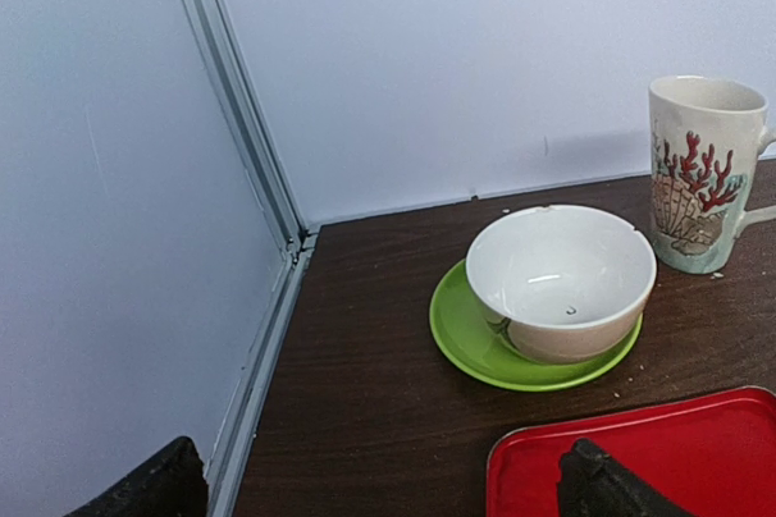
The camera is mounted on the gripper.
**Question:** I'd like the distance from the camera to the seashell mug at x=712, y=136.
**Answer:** 213 mm

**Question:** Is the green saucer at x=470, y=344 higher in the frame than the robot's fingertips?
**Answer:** Yep

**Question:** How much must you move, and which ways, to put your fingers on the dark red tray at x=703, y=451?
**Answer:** 181 mm to the right, 90 mm down, 50 mm forward

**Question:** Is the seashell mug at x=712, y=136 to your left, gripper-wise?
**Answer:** Nope

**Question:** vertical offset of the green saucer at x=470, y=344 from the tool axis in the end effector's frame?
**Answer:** 90 mm down

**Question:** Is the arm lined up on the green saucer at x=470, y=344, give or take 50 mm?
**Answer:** Nope

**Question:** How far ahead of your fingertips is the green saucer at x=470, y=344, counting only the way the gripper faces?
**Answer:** 166 mm

